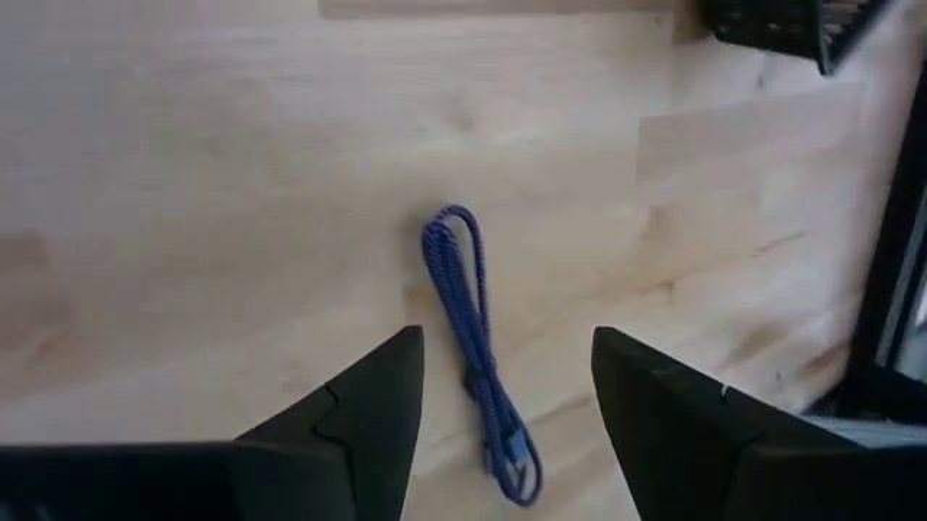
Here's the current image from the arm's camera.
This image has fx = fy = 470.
how much left or right till im lined up with the small black basket located at (813,29)

right: 120 mm

How deep is the small black basket located at (813,29) relative to the fingertips, in the gripper's pointing direction?

about 99 mm

